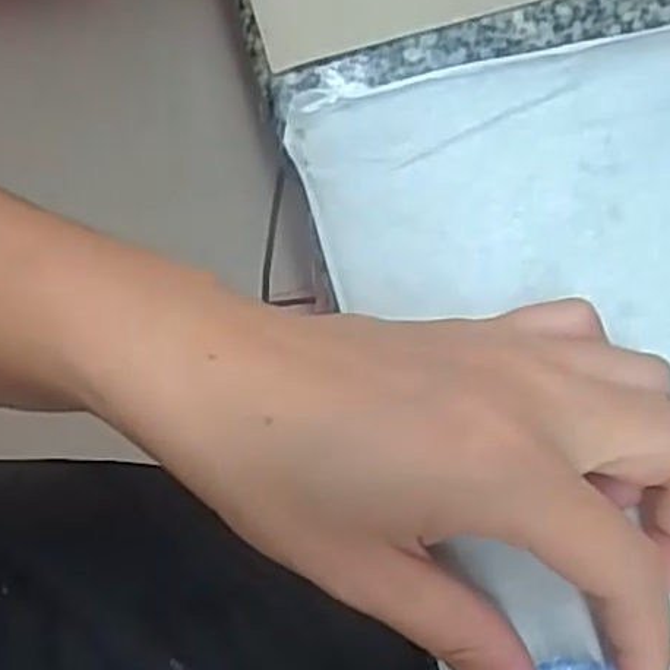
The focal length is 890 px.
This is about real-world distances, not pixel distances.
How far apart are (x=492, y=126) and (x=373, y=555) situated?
12.8 centimetres

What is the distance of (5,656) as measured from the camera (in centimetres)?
27.5

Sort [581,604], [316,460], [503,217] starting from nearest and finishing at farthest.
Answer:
[316,460], [581,604], [503,217]

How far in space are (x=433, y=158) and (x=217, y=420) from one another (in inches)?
4.11

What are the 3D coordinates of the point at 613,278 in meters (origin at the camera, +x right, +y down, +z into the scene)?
(0.073, -0.015, 0.232)

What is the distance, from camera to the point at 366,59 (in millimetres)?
261

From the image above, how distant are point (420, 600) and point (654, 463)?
57mm

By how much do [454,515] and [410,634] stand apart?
3.4 cm

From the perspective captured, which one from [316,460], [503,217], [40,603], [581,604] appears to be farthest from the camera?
[40,603]

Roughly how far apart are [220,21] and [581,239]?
1.15 m

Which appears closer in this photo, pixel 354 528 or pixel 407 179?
pixel 354 528

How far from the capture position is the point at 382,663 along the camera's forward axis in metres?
0.31

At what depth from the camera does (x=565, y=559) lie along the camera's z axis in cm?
16.8

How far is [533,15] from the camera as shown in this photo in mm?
257

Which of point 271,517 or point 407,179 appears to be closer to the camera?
point 271,517

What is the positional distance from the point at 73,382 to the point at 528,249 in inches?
4.66

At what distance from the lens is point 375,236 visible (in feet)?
0.80

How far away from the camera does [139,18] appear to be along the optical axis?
1325mm

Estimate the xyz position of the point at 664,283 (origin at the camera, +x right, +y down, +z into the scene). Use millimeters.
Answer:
(85, -14, 228)

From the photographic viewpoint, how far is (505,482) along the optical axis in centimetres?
16.5

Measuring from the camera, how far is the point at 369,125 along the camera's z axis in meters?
0.25

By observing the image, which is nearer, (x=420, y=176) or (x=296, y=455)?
(x=296, y=455)

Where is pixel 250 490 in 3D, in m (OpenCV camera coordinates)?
(-0.017, 0.031, 0.180)
